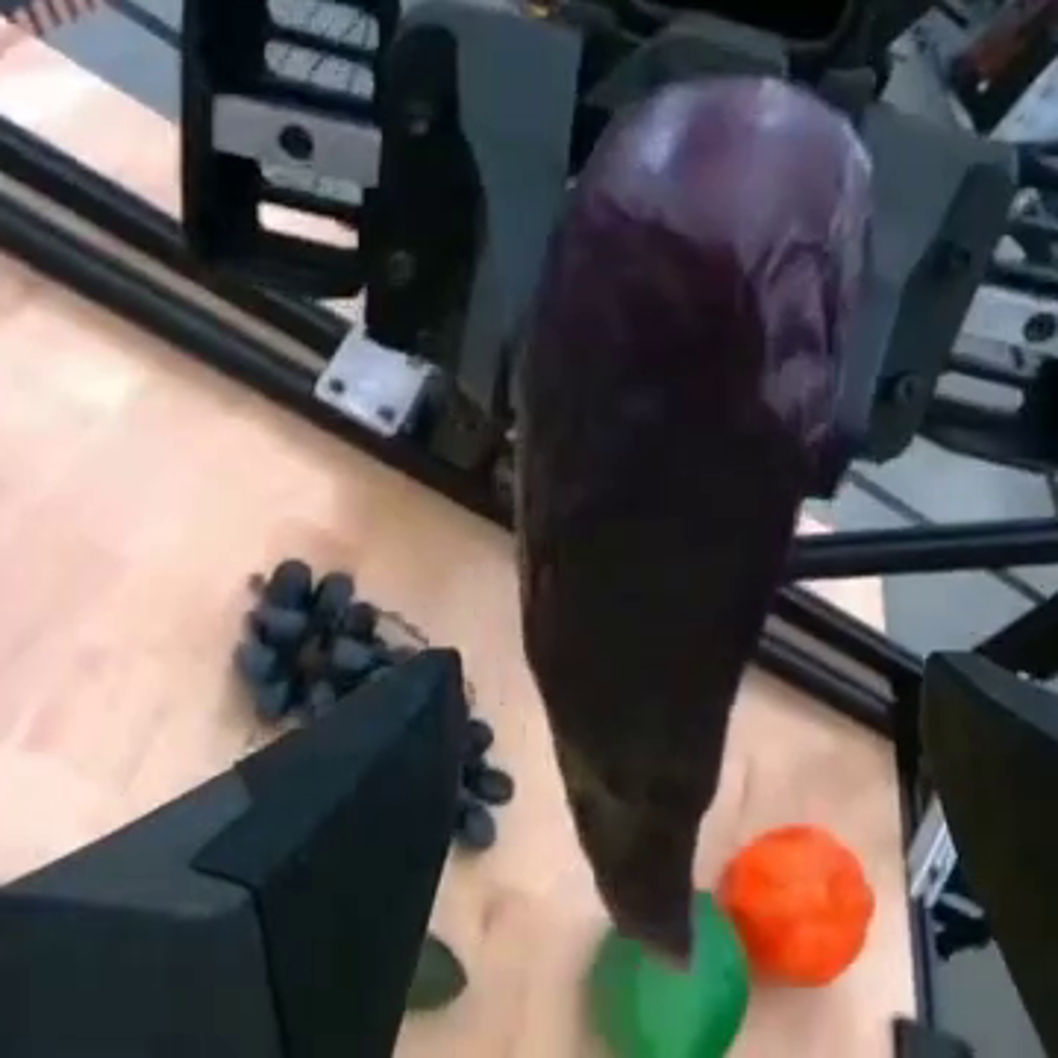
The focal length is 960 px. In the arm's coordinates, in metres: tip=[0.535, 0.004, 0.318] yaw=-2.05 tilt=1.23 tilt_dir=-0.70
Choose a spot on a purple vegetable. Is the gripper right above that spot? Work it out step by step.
Purple vegetable: at (683, 445)
Where the gripper would land: (689, 704)
Gap right in the image ≈ -0.018 m
Gap up in the image ≈ 0.006 m
Image right, in the arm's axes = (cos(yaw), sin(yaw)) = (cos(-2.05), sin(-2.05)) = (-0.461, -0.887)
Image up, in the arm's axes = (-sin(yaw), cos(yaw)) = (0.887, -0.461)
Move = gap right * image right + gap up * image up = -0.018 * (-0.461, -0.887) + 0.006 * (0.887, -0.461) = (0.014, 0.013) m
Goal = tip + move = (0.535, 0.004) + (0.014, 0.013) = (0.549, 0.017) m
Length of the move = sqrt(0.014^2 + 0.013^2) = 0.019 m
Lined up (within 0.02 m)? 0.019 < 0.02, so yes
